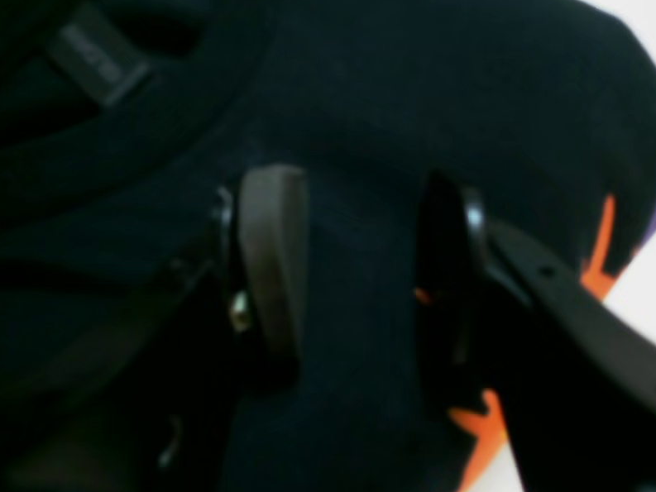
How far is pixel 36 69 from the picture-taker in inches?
5.80

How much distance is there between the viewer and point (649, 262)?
174 millimetres

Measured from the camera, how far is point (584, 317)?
6.6cm

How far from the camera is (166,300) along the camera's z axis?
0.08 meters

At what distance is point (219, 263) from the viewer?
88mm

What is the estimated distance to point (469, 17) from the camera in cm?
14.3

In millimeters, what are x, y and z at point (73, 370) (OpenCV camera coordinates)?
(-34, 17, 63)

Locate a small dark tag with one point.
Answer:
(97, 64)

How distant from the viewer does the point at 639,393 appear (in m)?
0.05

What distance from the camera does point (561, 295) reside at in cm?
7.2
